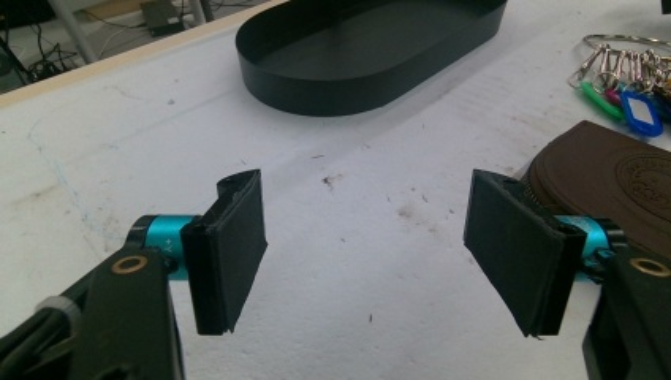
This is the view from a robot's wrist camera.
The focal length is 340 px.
Measure the spot at 477,65 to the spot at 90,51, straight line.
[A] 2.672 meters
[B] 1.666 meters
[C] 1.039 meters
[D] 4.285 meters
[B] 1.666 meters
Estimate how far from the lens the pouch at 624,190 is.
[A] 0.718 meters
[B] 0.162 meters
[C] 0.341 meters
[D] 1.509 meters
[B] 0.162 meters
depth of the spot at 90,51
[A] 1.418 meters
[B] 2.844 meters
[A] 1.418 meters
Between the pouch at 624,190 and the spot at 480,290, what's the distance?
[A] 0.084 meters
[B] 0.038 meters
[A] 0.084 meters
How far does the camera sit from the spot at 480,290?
[A] 0.098 meters
[B] 0.160 meters
[B] 0.160 meters
Range to the spot at 253,32?
[A] 0.307 meters
[B] 0.216 meters
[C] 0.624 meters
[D] 0.438 meters
[A] 0.307 meters
The spot at 477,65 or the spot at 515,295: which one is nearer the camera?
[A] the spot at 515,295
[B] the spot at 477,65
[A] the spot at 515,295
At what distance from the camera does the spot at 344,287 appear?
[A] 0.163 meters
[B] 0.040 meters
[C] 0.081 meters
[D] 0.020 meters
[A] 0.163 meters
